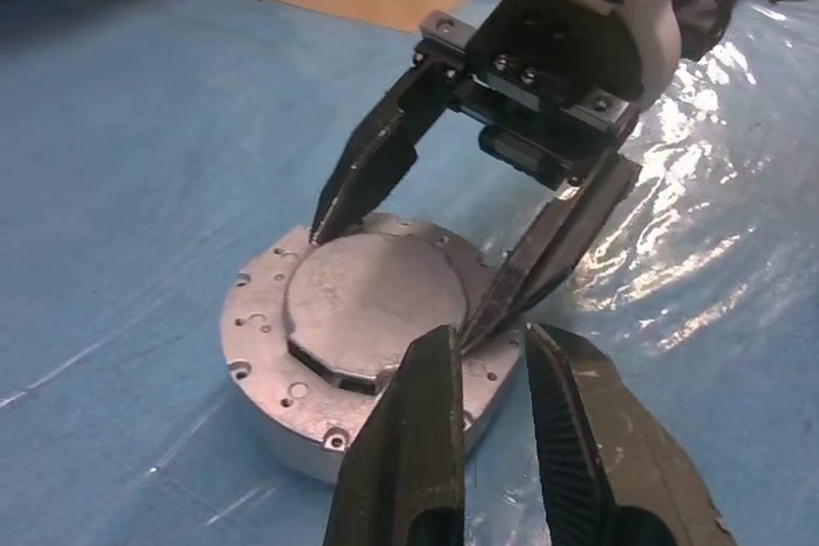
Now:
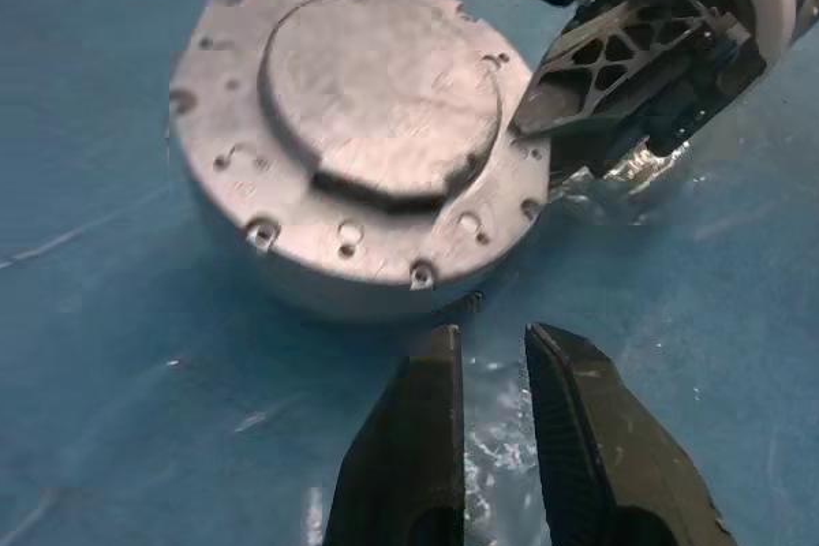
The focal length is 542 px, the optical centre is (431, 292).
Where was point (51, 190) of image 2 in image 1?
[59, 321]
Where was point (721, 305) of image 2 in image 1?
[670, 355]
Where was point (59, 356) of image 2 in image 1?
[60, 472]
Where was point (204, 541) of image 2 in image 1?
out of view
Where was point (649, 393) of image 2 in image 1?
hidden
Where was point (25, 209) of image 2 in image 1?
[38, 341]
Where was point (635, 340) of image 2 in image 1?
hidden
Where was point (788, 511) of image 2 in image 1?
out of view
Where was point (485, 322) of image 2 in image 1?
hidden
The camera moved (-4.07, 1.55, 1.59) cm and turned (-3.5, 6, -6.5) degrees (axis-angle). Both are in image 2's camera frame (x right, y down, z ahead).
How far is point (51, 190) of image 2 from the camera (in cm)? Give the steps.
Match in image 1: (59, 321)
Lens distortion: small
Without the rotation = (59, 321) rotated by (3.5, -6, 6.5) degrees = (-31, 240)
Disparity in x = -31 - 51 = -82 px
Pixels from centre = -31 - 431 = -462 px
Depth = (focal length * move right - pixels from centre * move ahead) / disparity = (542 * (-4.07) - (-462) * 1.59) / (-82) = (-2205.94 - (-734.58)) / (-82) = -1471.36 / (-82) = 17.9 cm
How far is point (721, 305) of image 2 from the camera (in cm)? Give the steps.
Match in image 1: (670, 355)
Lens distortion: small
Without the rotation = (670, 355) rotated by (3.5, -6, 6.5) degrees = (597, 342)
Disparity in x = 597 - 721 = -124 px
Pixels from centre = 597 - 431 = 166 px
Depth = (focal length * move right - pixels from centre * move ahead) / disparity = (542 * (-4.07) - 166 * 1.59) / (-124) = (-2205.94 - 263.94) / (-124) = -2469.88 / (-124) = 19.9 cm
